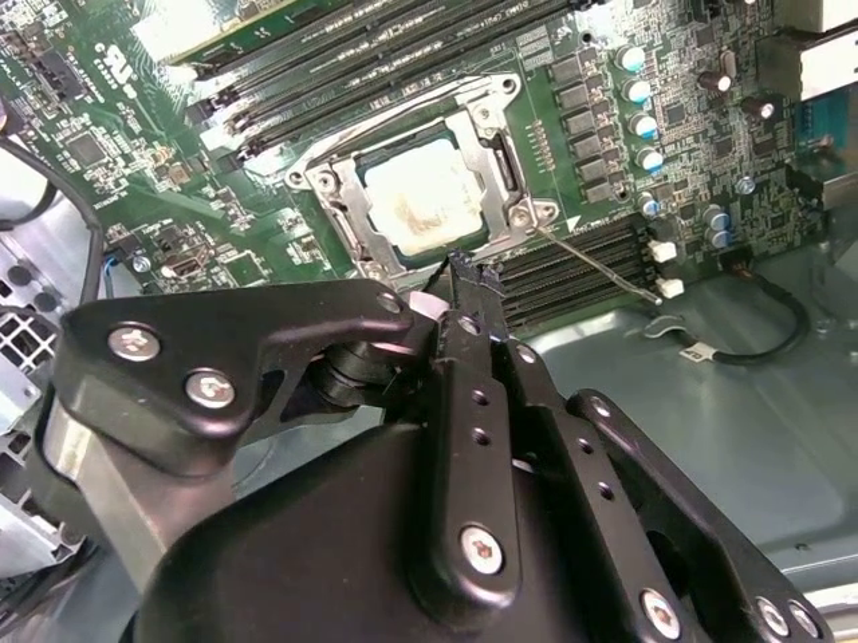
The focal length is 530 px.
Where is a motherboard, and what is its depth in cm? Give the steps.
Pixel: (248, 141)
Edges: (55, 167), (845, 167)
Size in pixels = 845 - 55 = 790 px
Real size: about 31.9 cm
Distance from the camera = focal length * real size / size in pixels = 530 * 31.9 / 790 = 21.4 cm
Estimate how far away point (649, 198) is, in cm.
22.6
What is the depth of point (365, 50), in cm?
19.6
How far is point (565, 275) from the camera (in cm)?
24.9
